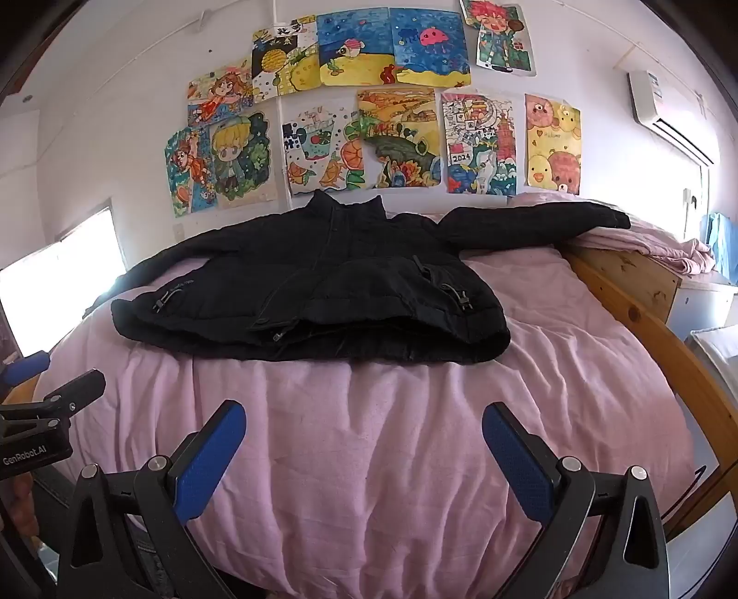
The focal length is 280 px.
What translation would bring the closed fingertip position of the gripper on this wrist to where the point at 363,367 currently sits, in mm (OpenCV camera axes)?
(-2, 6, 124)

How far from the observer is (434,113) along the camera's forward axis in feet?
2.383

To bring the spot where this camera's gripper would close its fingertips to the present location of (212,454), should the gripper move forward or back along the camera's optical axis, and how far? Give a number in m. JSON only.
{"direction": "back", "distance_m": 0.050}

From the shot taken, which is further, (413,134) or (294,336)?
(413,134)

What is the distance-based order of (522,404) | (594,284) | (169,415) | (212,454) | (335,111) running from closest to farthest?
(212,454)
(522,404)
(169,415)
(594,284)
(335,111)

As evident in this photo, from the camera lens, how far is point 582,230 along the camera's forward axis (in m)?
0.429

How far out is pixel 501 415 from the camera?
0.096 m

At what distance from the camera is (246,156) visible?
82.8cm

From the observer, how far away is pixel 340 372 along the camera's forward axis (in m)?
0.249

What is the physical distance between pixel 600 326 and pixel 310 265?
506 mm

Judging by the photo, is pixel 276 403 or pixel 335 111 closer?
pixel 276 403

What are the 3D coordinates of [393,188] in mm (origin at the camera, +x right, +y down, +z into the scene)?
(98, -441, 874)

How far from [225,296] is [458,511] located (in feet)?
1.072

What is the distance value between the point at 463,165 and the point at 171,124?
1150 millimetres

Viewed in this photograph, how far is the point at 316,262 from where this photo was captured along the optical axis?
0.553m

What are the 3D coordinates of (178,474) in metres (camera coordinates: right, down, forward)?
(-0.053, 0.044, 0.059)

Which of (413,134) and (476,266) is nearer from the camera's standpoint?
(476,266)

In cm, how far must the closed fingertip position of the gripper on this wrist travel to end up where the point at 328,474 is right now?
9.0

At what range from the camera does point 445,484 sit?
0.161 meters

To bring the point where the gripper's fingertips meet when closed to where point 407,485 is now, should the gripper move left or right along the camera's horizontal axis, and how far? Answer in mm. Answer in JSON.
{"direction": "right", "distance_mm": 28}

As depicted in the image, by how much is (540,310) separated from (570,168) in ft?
2.889

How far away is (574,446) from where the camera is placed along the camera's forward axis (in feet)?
0.496

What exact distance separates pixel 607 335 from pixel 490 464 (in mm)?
242

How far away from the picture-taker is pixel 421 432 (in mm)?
194

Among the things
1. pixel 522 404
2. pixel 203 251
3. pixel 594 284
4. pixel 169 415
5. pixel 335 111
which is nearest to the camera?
pixel 522 404

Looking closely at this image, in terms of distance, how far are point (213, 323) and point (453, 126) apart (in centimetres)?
91.4

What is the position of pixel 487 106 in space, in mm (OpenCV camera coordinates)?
(416, -718, 686)
